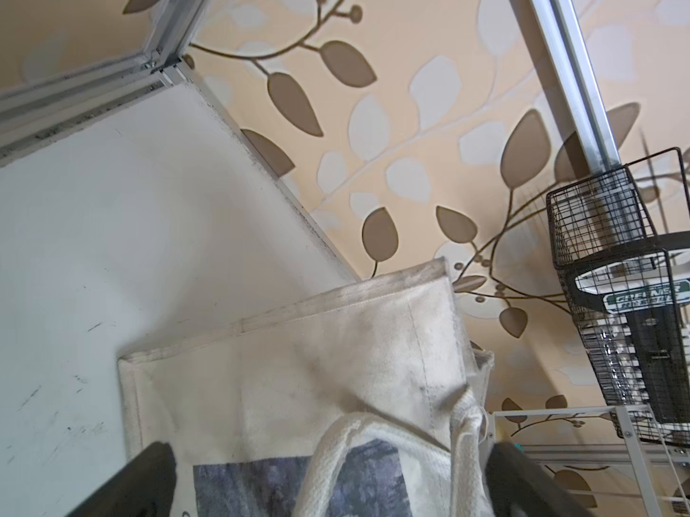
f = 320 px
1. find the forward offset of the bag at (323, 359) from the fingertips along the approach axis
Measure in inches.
4.2 inches
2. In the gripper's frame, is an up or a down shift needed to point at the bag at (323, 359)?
down
